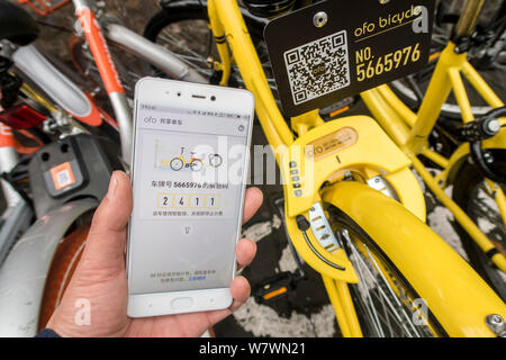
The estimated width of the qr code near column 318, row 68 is 2.1 in.
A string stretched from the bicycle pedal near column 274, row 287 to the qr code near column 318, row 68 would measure 14.6 in.
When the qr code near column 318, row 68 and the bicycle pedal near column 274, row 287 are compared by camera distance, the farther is the bicycle pedal.
